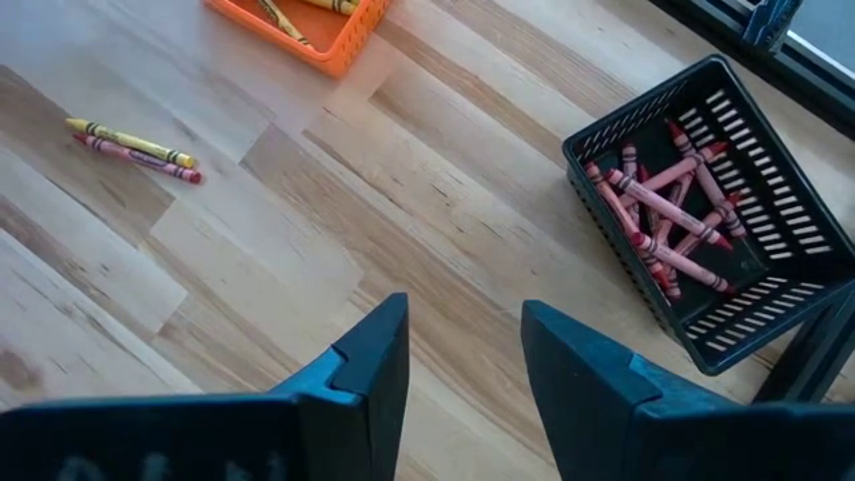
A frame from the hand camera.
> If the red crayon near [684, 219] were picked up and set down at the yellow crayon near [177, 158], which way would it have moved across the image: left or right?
Left
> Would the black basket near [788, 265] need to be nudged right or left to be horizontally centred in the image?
Left
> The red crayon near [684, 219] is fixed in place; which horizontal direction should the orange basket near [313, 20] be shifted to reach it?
Right
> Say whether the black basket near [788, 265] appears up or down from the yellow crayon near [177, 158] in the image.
Down
